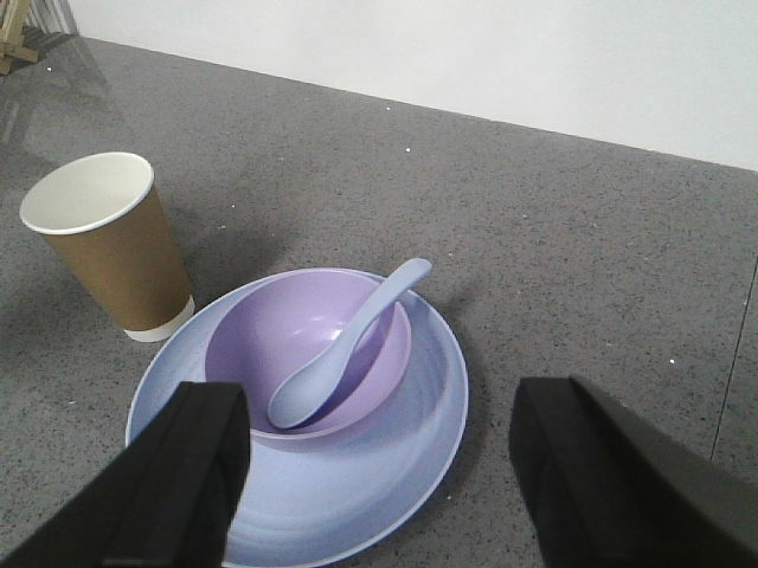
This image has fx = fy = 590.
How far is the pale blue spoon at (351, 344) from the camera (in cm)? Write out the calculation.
True span ≈ 15.0 cm
Opposite edges: (273, 424), (430, 265)
Span in pixels = √((430 - 273)² + (424 - 265)²) = 223 px
Distance = focal length × true span / span in pixels = 590 × 15.0 / 223 = 39.7 cm
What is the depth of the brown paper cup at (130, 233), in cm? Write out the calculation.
True span ≈ 8.0 cm
Opposite edges: (80, 281), (162, 204)
Span in pixels = √((162 - 80)² + (281 - 204)²) = 112 px
Distance = focal length × true span / span in pixels = 590 × 8.0 / 112 = 42.1 cm
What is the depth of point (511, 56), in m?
0.60
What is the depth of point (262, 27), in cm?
75.7
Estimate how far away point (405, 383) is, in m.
0.41
